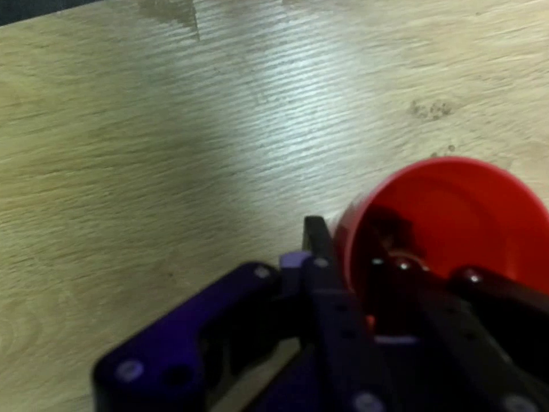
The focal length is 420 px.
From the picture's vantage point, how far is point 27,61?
248 millimetres

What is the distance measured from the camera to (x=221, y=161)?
25.3 cm

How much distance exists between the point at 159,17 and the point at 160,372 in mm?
235

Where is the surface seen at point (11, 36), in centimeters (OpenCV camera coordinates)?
(-16.0, -10.4, 24.9)

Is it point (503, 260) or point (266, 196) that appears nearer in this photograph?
point (503, 260)

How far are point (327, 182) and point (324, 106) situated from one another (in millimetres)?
47

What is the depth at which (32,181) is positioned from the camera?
24.2 centimetres

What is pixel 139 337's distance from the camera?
0.093 m

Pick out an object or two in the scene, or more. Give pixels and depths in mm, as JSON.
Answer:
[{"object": "cup", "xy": [479, 223], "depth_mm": 179}]

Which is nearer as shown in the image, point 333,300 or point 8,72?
point 333,300

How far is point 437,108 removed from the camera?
266mm

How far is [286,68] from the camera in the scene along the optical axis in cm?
26.1

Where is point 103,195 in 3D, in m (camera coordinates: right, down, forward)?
(-0.102, -0.006, 0.245)

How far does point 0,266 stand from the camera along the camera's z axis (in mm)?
235

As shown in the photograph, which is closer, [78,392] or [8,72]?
[78,392]

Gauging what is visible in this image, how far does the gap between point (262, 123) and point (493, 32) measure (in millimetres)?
159

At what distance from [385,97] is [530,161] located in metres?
0.098

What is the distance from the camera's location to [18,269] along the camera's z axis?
9.29 inches
